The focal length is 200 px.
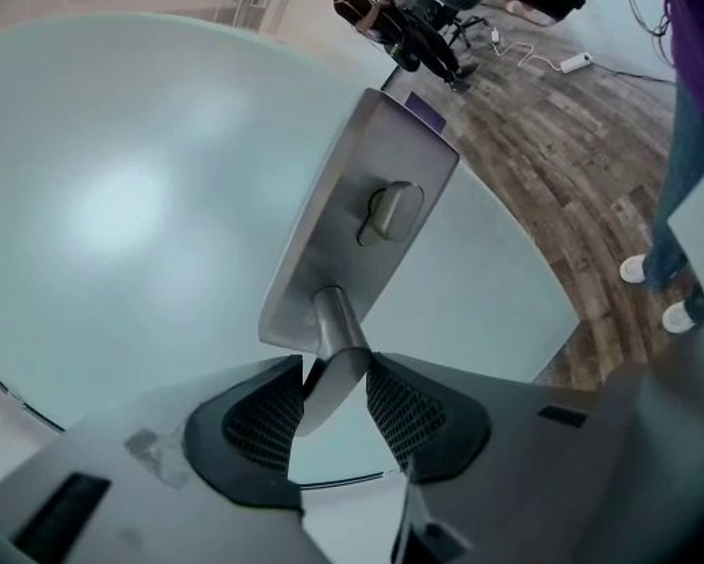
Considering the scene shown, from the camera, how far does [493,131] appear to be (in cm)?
102.9

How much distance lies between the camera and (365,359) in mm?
100

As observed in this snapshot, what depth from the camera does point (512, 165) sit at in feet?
2.994

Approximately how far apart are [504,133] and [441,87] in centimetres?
136.6

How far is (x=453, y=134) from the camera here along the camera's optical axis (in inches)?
54.13

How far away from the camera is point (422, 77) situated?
6.576 feet

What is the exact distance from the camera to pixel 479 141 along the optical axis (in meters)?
1.136

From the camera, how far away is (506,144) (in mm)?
952

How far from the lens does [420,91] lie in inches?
77.18

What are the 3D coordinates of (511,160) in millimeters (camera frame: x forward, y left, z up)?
(921, -964, 676)

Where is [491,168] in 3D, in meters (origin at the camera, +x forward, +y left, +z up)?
(1.041, -0.893, 0.677)

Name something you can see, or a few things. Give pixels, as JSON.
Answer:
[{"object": "person", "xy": [361, 10]}, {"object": "lever", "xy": [334, 345]}]
